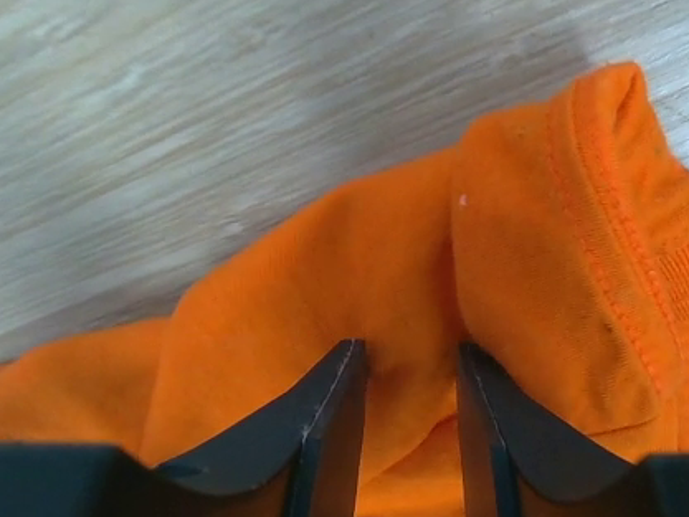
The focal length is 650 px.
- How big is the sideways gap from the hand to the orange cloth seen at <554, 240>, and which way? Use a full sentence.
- With respect to the gripper tips, the lateral displacement of the orange cloth seen at <554, 240> is 25 mm to the right.
